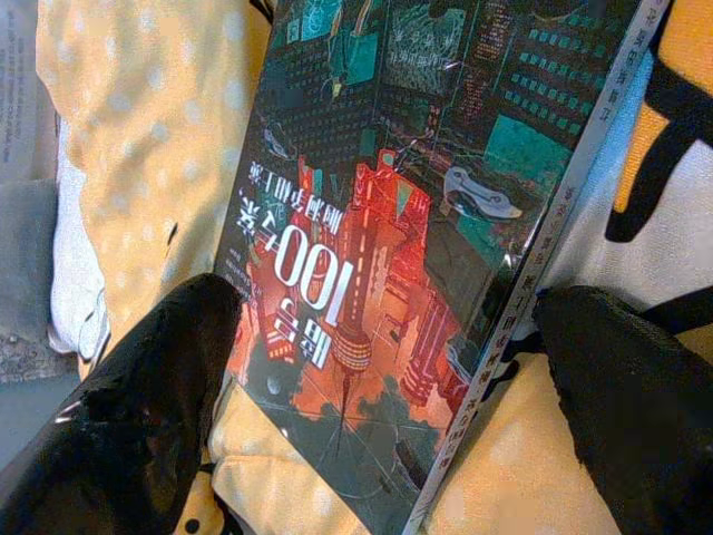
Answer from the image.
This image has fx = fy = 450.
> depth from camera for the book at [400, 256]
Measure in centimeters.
Approximately 12.3 centimeters
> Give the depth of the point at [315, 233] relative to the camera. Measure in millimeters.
Approximately 152 millimeters
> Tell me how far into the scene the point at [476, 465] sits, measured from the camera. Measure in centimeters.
Approximately 12.2 centimeters
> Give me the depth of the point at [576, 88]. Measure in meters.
Approximately 0.087 meters
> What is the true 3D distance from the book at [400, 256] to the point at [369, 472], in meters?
Approximately 0.067 meters
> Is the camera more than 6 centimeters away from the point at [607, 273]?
Yes
